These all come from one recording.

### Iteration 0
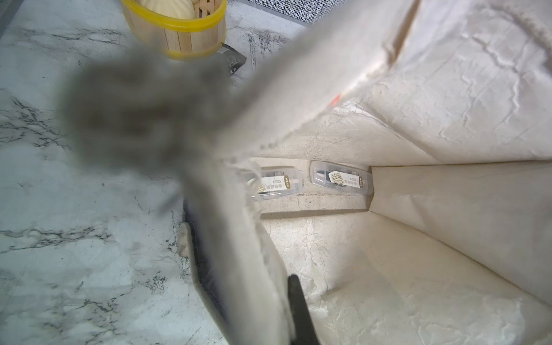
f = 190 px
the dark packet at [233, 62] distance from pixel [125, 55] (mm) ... 165
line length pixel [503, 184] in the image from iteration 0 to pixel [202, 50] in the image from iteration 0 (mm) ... 426

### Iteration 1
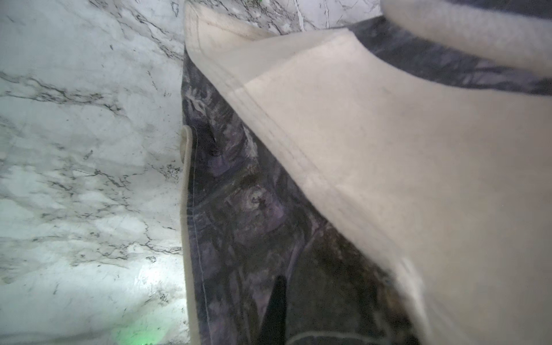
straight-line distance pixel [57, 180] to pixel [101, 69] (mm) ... 113
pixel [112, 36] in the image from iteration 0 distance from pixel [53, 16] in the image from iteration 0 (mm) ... 73
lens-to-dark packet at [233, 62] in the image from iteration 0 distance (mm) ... 348
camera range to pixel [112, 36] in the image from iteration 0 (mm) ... 306
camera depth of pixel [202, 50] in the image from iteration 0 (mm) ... 329
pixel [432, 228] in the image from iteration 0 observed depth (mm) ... 242
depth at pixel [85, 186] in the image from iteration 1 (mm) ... 193
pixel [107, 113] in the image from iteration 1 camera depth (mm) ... 201
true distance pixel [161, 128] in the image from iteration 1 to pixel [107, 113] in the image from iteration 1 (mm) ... 50
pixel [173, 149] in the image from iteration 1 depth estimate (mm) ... 221
